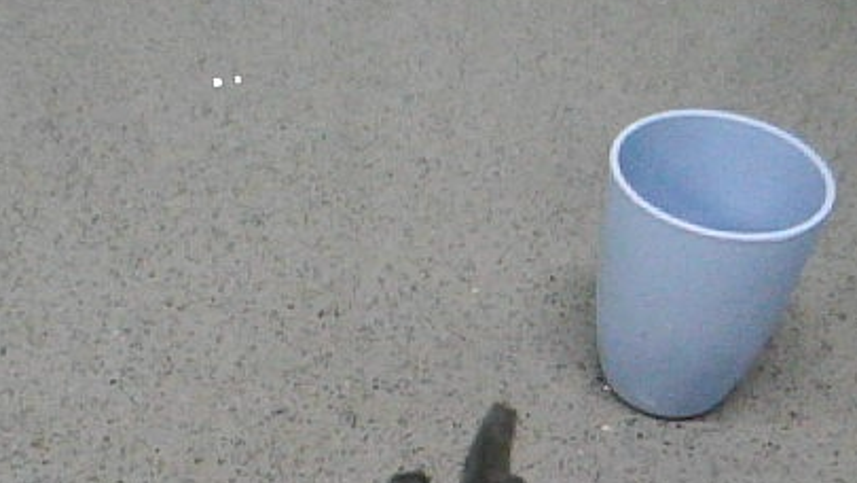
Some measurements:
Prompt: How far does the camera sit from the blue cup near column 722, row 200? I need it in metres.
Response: 0.412

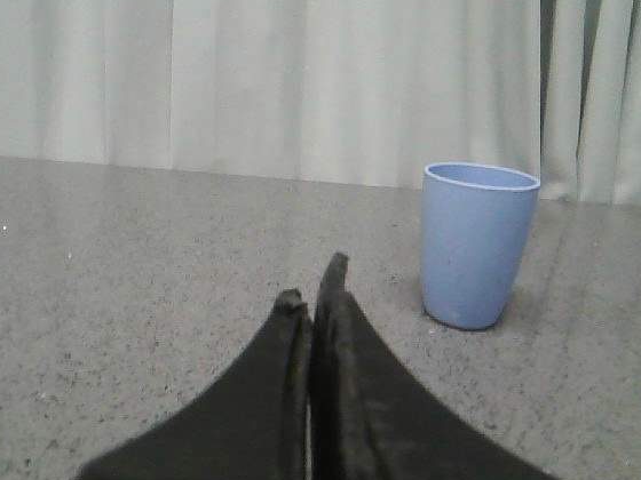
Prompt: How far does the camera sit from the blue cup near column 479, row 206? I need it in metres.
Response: 0.360

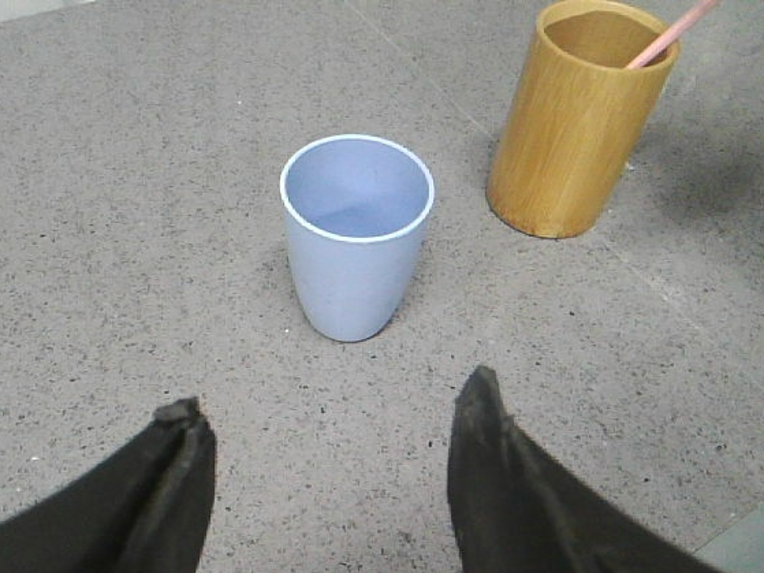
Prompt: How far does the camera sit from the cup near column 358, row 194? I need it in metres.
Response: 0.385

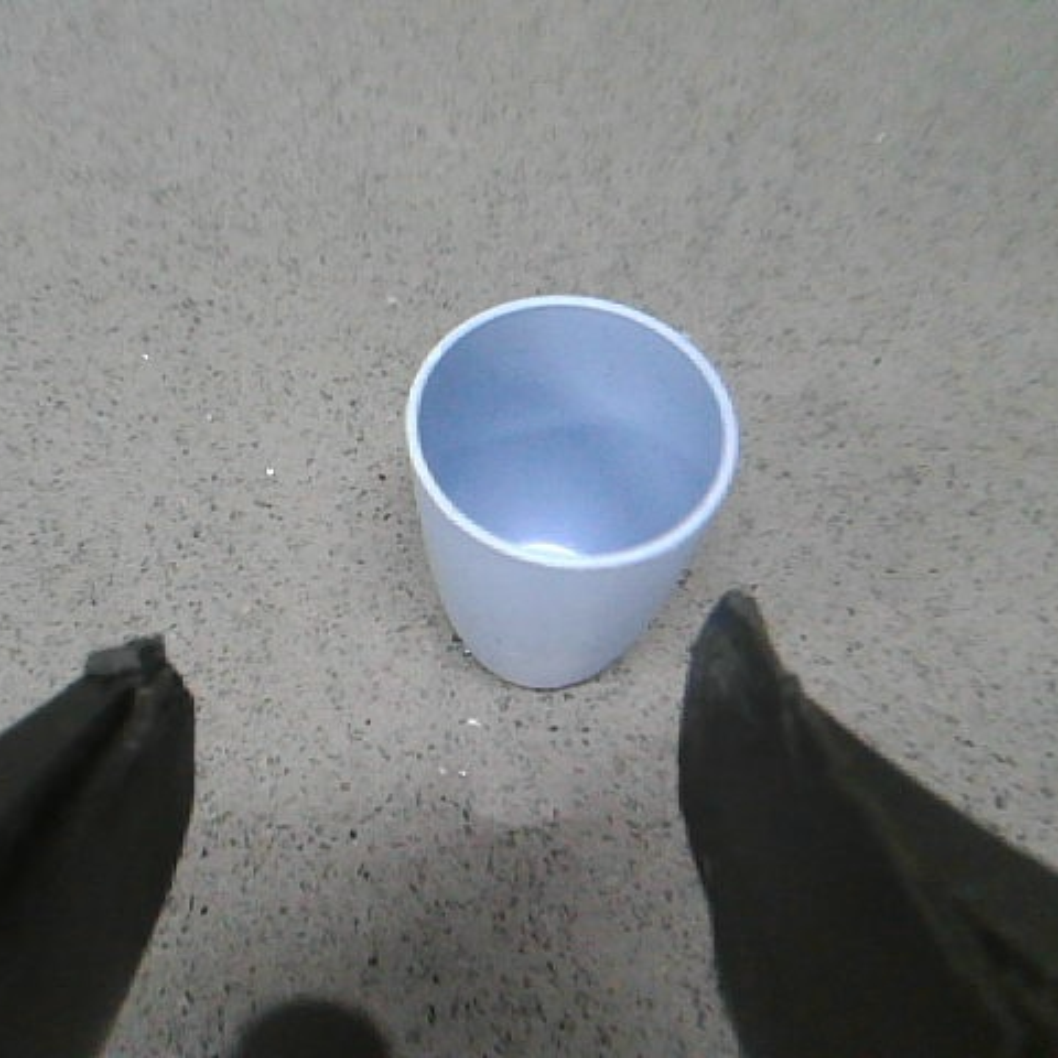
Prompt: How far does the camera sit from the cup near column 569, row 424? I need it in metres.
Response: 0.314

